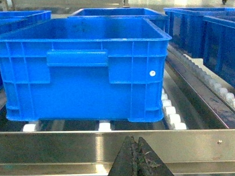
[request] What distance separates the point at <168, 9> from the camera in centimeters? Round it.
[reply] 110 cm from the camera.
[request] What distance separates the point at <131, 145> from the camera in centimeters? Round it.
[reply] 9 cm from the camera.
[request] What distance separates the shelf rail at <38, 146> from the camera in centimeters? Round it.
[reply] 39 cm from the camera.
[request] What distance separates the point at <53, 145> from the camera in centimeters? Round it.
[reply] 39 cm from the camera.
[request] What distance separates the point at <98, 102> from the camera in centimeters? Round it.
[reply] 44 cm from the camera.
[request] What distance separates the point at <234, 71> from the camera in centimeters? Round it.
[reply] 65 cm from the camera.
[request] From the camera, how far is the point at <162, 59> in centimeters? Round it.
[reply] I'd estimate 41 cm.
